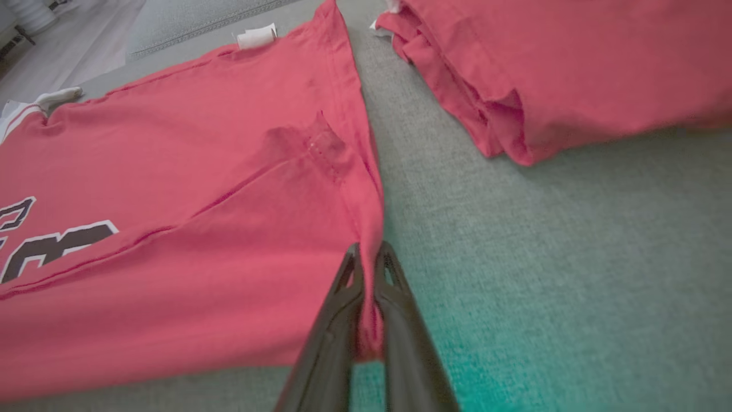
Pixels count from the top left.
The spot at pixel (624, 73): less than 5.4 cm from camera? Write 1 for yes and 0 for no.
0
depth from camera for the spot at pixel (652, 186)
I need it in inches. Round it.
approx. 4 in
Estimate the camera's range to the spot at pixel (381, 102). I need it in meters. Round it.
approx. 0.16 m
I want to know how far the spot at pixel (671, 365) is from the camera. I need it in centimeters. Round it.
approx. 9 cm
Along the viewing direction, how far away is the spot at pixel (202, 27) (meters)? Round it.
approx. 0.41 m
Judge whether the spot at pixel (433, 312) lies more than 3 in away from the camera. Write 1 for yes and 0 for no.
1
